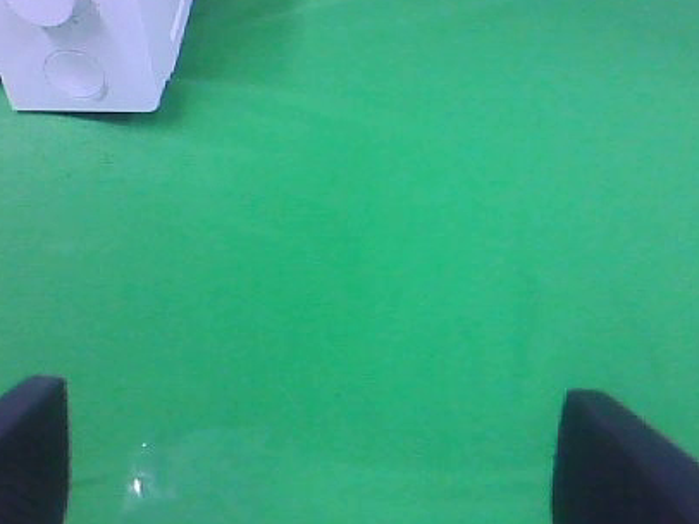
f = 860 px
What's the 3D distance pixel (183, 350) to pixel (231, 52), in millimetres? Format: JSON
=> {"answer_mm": 242}
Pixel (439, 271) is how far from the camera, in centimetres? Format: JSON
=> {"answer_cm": 46.7}
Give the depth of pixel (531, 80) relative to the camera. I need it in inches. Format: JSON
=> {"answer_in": 22.5}
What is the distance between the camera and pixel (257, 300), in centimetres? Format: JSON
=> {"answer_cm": 45.2}
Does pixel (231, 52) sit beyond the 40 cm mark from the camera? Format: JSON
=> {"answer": true}
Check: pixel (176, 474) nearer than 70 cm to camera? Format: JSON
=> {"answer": true}
